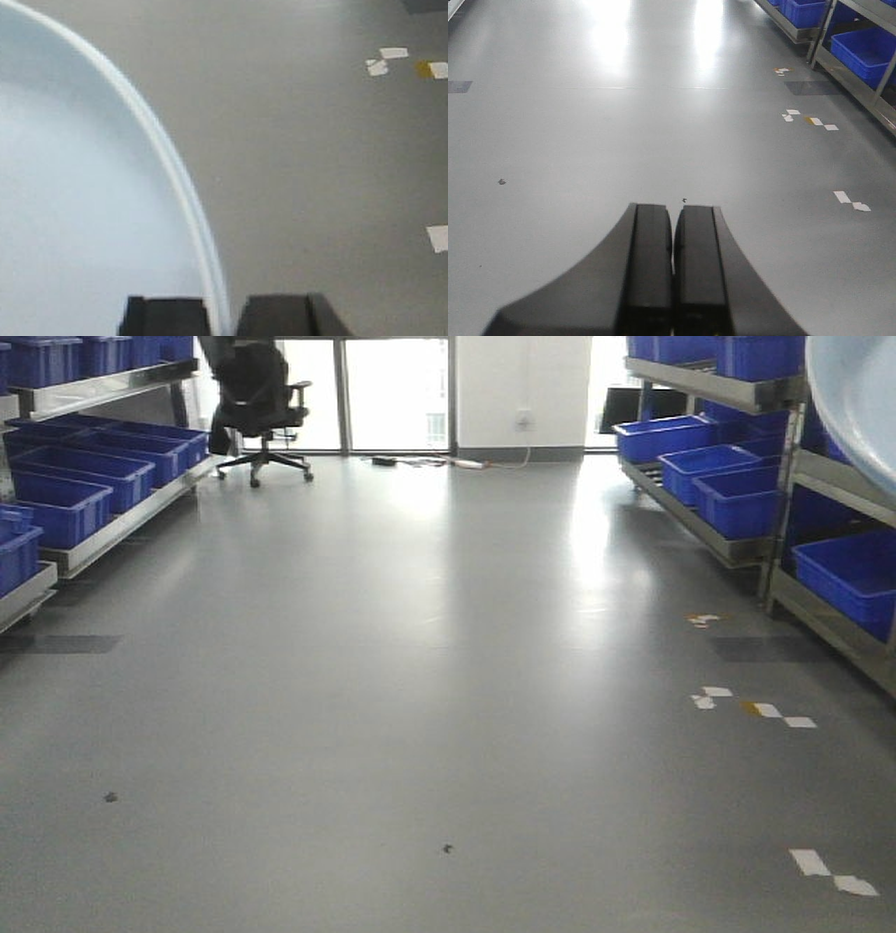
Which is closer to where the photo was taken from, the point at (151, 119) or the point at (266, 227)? The point at (151, 119)
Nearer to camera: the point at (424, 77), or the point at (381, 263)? The point at (381, 263)
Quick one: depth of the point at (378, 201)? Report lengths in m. 1.53 m
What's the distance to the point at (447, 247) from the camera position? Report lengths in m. 1.42 m
